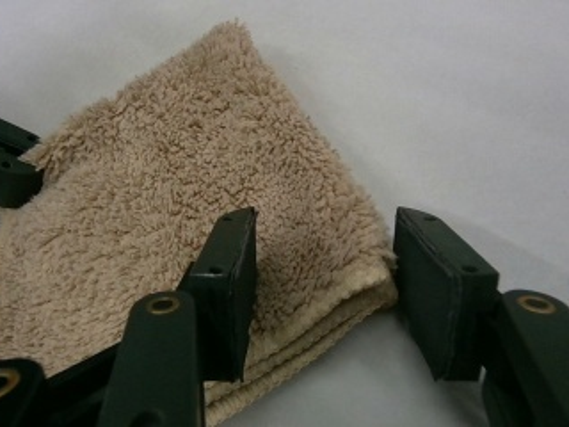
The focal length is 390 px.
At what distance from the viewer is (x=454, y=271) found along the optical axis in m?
0.07

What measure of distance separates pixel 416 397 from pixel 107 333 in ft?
0.26

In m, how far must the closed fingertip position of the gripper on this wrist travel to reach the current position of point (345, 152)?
0.04

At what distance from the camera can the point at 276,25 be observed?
0.605 ft

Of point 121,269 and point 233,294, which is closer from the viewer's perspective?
point 233,294

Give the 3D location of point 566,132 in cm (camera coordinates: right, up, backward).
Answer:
(8.7, 2.5, -11.7)

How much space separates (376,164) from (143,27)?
167 millimetres

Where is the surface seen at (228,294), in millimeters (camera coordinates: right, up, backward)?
(-10, -14, -69)

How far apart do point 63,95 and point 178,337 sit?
7.83 inches

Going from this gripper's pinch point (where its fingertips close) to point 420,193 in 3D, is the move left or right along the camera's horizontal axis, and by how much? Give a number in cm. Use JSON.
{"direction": "right", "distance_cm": 3.2}

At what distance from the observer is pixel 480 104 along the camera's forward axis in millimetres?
131

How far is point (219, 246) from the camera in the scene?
80 mm

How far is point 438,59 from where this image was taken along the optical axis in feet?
0.48

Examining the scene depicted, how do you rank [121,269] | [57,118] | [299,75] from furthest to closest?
[57,118] > [299,75] > [121,269]

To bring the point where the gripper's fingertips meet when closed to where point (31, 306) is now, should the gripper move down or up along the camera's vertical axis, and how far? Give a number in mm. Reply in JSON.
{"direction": "down", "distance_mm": 18}

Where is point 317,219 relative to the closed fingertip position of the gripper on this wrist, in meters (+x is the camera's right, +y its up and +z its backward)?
(-0.003, 0.007, 0.017)

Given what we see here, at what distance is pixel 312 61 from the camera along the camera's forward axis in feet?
0.54

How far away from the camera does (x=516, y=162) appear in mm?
117

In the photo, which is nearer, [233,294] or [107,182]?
[233,294]

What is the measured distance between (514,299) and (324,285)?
0.120 ft

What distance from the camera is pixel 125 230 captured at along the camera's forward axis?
4.72 inches

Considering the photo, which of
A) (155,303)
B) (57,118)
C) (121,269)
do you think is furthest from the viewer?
(57,118)

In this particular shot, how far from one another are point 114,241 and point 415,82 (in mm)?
119

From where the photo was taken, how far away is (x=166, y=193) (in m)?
0.12

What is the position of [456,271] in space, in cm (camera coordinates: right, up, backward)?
(3.0, -1.0, -6.7)

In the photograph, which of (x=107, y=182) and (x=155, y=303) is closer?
(x=155, y=303)

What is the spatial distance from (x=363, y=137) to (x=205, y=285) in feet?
0.30
